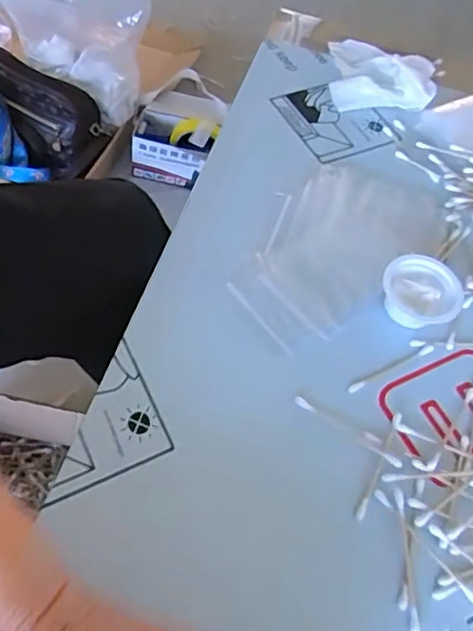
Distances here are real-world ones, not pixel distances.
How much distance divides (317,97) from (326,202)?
5.27 inches

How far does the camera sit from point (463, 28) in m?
1.584

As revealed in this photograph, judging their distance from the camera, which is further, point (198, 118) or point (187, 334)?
point (198, 118)

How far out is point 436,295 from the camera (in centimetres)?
43.2

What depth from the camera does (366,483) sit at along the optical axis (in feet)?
1.254

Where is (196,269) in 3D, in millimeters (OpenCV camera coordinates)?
(-30, -35, 432)

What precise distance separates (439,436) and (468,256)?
15.4cm

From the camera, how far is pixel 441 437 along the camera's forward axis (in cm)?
40.3

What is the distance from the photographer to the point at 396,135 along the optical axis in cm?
54.3

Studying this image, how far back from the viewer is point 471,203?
0.504m

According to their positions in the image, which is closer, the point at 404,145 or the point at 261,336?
the point at 261,336

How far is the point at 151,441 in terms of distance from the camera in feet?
1.225

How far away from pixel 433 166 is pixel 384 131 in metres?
0.056

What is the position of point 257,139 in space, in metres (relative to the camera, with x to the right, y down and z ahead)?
(0.019, -0.160, 0.517)

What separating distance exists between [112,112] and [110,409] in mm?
747

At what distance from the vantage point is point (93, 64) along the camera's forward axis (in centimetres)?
94.2

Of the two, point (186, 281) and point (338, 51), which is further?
point (338, 51)

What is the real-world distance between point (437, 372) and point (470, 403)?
0.027 metres

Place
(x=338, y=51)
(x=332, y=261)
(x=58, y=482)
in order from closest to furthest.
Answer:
(x=58, y=482) < (x=332, y=261) < (x=338, y=51)

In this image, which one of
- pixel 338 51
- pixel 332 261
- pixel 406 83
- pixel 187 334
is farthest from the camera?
pixel 338 51

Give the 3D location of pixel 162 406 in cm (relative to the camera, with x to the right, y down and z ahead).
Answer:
(-4.8, 5.7, 38.3)

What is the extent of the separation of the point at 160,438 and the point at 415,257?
0.736ft

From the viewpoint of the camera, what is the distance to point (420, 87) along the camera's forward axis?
0.532m
